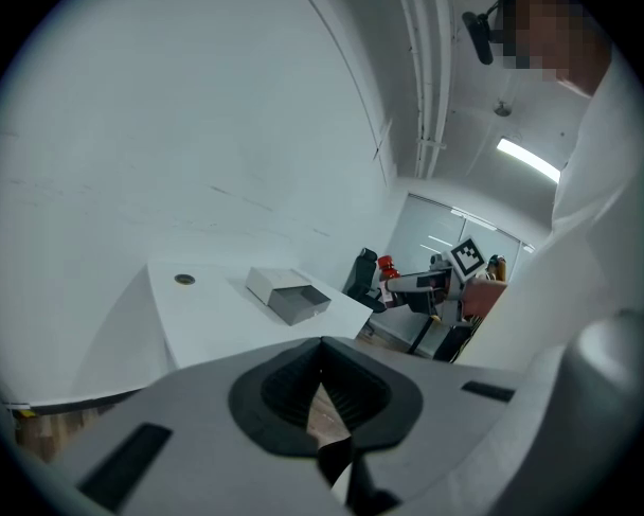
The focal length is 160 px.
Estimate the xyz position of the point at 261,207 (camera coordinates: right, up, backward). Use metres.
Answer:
(-0.256, 0.215, -0.631)

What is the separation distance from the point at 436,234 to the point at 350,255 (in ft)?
4.364

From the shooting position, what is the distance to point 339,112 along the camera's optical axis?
725mm

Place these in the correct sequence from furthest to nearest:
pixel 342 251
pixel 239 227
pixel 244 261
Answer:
pixel 342 251, pixel 244 261, pixel 239 227

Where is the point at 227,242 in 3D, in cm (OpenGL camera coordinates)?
(-37.0, 6.3, -56.7)

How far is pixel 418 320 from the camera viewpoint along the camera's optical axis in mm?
1999

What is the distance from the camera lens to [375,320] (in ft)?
7.325

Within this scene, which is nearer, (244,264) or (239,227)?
(239,227)

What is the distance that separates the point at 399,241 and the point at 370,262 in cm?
56.0

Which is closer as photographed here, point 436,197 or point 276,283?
point 276,283

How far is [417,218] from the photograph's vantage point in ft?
6.740

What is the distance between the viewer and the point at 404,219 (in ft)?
7.004

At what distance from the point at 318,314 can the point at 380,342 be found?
1740 mm

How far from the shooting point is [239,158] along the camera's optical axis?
1.528 ft

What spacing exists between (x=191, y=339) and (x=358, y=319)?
1.857ft

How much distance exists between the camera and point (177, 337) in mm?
209

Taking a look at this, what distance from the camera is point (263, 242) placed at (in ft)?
2.358

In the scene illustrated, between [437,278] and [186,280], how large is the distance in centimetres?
60.8

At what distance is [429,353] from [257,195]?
9.091 ft

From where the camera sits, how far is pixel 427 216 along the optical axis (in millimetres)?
1999

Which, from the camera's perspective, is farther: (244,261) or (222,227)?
(244,261)

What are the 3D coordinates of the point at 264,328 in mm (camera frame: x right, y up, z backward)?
(-138, -171, -350)

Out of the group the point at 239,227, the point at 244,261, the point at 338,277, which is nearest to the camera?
the point at 239,227
